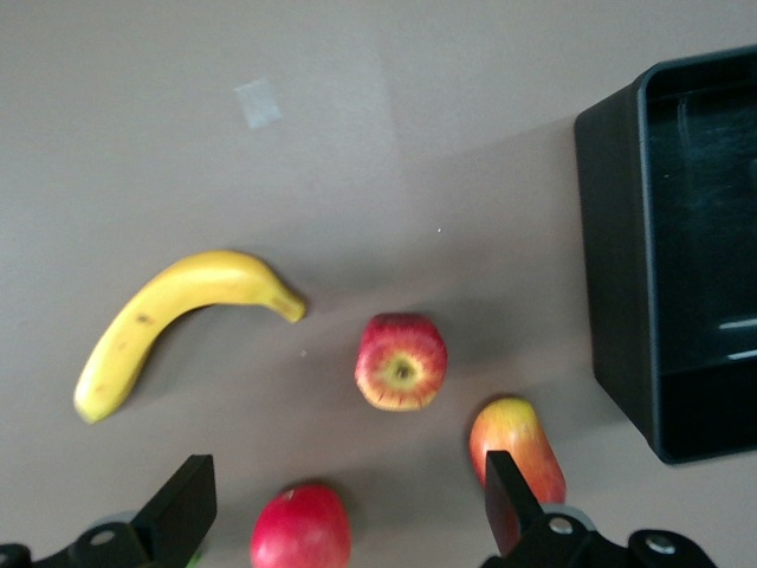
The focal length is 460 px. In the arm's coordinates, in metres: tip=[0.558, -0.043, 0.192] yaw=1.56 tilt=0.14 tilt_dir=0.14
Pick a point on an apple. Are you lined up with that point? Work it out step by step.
Apple: at (401, 362)
Where the gripper would land: (363, 311)
Error right in the image ~ 0.026 m
Error up in the image ~ -0.021 m
Image right, in the arm's axes = (cos(yaw), sin(yaw)) = (cos(1.56), sin(1.56)) = (0.011, 1.000)
Image up, in the arm's axes = (-sin(yaw), cos(yaw)) = (-1.000, 0.011)
Move = error right * image right + error up * image up = 0.026 * (0.011, 1.000) + (-0.021) * (-1.000, 0.011) = (0.021, 0.026) m
Goal = tip + move = (0.558, -0.043) + (0.021, 0.026) = (0.579, -0.017) m
Distance to move = sqrt(0.021**2 + 0.026**2) = 0.033 m
Lined up (within 0.02 m)? 0.033 >= 0.02, so no
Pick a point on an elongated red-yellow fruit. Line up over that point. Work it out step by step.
Elongated red-yellow fruit: at (515, 438)
Where the gripper would land: (363, 311)
Error right in the image ~ 0.112 m
Error up in the image ~ -0.091 m
Image right, in the arm's axes = (cos(yaw), sin(yaw)) = (cos(1.56), sin(1.56)) = (0.011, 1.000)
Image up, in the arm's axes = (-sin(yaw), cos(yaw)) = (-1.000, 0.011)
Move = error right * image right + error up * image up = 0.112 * (0.011, 1.000) + (-0.091) * (-1.000, 0.011) = (0.092, 0.111) m
Goal = tip + move = (0.558, -0.043) + (0.092, 0.111) = (0.650, 0.068) m
Distance to move = sqrt(0.092**2 + 0.111**2) = 0.144 m
Already lined up (within 0.02 m)? 0.144 >= 0.02, so no
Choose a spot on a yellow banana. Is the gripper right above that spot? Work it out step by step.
Yellow banana: at (178, 312)
Where the gripper would land: (363, 311)
Error right in the image ~ -0.131 m
Error up in the image ~ 0.011 m
Image right, in the arm's axes = (cos(yaw), sin(yaw)) = (cos(1.56), sin(1.56)) = (0.011, 1.000)
Image up, in the arm's axes = (-sin(yaw), cos(yaw)) = (-1.000, 0.011)
Move = error right * image right + error up * image up = -0.131 * (0.011, 1.000) + 0.011 * (-1.000, 0.011) = (-0.012, -0.131) m
Goal = tip + move = (0.558, -0.043) + (-0.012, -0.131) = (0.546, -0.174) m
Distance to move = sqrt((-0.012)**2 + (-0.131)**2) = 0.132 m
Lined up (within 0.02 m)? 0.132 >= 0.02, so no
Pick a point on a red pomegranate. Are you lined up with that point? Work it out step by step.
Red pomegranate: at (301, 529)
Where the gripper would land: (363, 311)
Error right in the image ~ -0.050 m
Error up in the image ~ -0.155 m
Image right, in the arm's axes = (cos(yaw), sin(yaw)) = (cos(1.56), sin(1.56)) = (0.011, 1.000)
Image up, in the arm's axes = (-sin(yaw), cos(yaw)) = (-1.000, 0.011)
Move = error right * image right + error up * image up = -0.050 * (0.011, 1.000) + (-0.155) * (-1.000, 0.011) = (0.154, -0.052) m
Goal = tip + move = (0.558, -0.043) + (0.154, -0.052) = (0.712, -0.095) m
Distance to move = sqrt(0.154**2 + (-0.052)**2) = 0.163 m
Lined up (within 0.02 m)? 0.163 >= 0.02, so no
